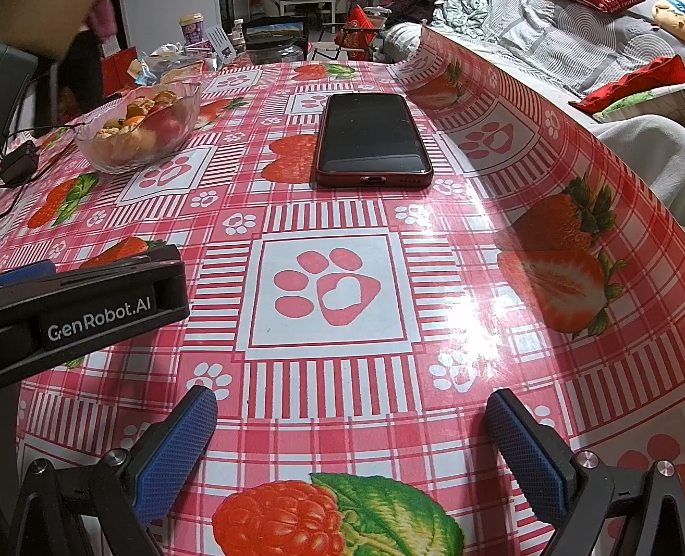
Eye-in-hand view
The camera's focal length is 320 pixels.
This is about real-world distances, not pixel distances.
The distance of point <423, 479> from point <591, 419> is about 8 centimetres.
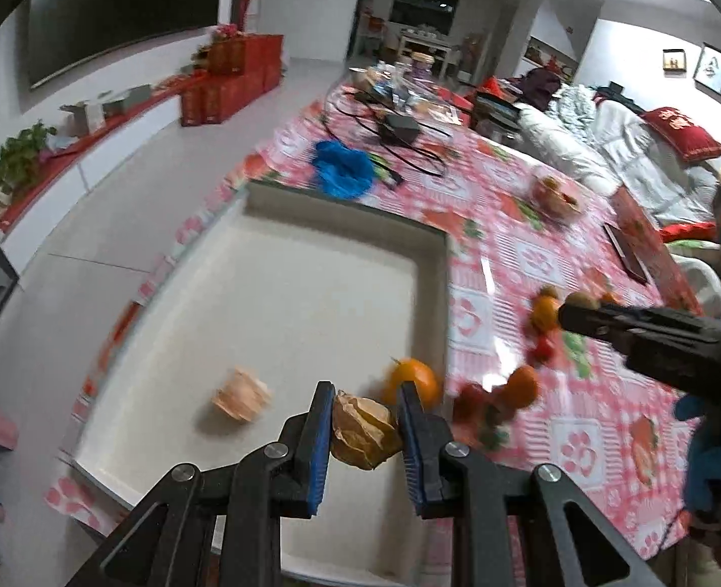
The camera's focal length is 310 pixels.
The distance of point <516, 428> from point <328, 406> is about 18 centimetres.
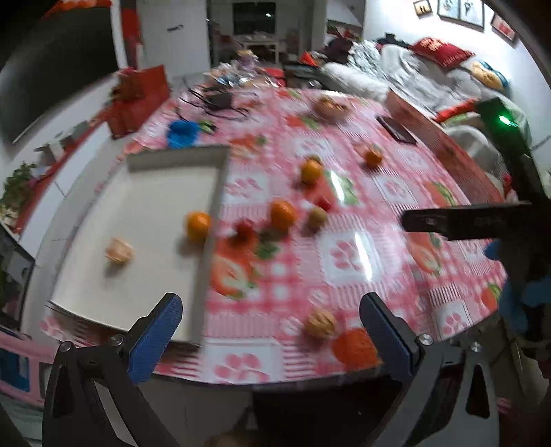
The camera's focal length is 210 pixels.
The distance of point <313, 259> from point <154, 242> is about 19 centimetres.
